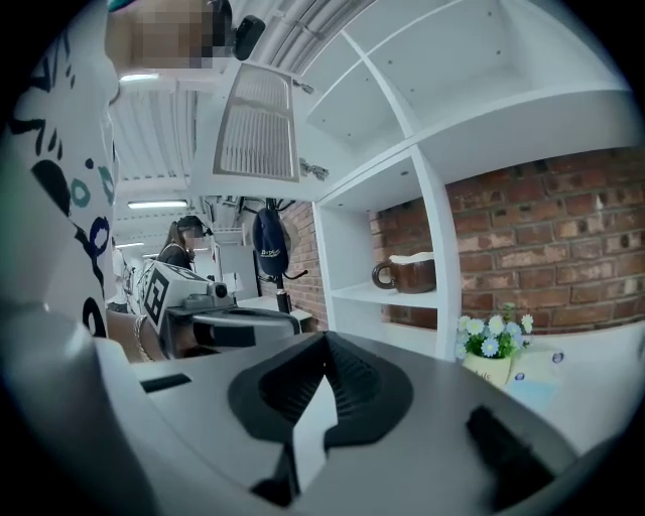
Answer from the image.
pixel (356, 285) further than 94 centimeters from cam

no

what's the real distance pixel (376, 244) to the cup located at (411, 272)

Looks like 39.0 centimeters.

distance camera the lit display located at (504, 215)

I can't spot any lit display.

